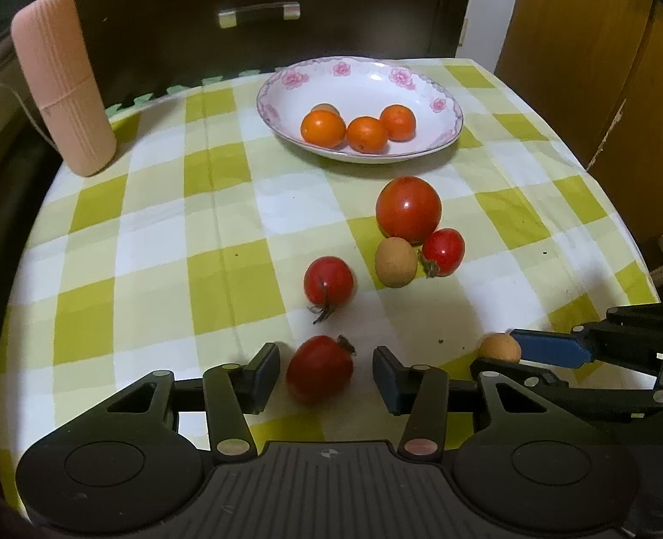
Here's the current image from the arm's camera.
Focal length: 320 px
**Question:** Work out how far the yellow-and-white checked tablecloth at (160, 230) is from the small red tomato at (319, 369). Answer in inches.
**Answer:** 6.2 in

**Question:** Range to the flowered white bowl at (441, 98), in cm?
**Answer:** 27.1 cm

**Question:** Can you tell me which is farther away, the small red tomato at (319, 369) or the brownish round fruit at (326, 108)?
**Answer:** the brownish round fruit

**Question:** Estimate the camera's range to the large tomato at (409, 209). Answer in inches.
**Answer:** 7.4 in

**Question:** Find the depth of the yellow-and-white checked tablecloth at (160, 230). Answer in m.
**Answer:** 0.208 m

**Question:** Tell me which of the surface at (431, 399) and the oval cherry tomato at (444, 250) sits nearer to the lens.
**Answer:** the surface at (431, 399)

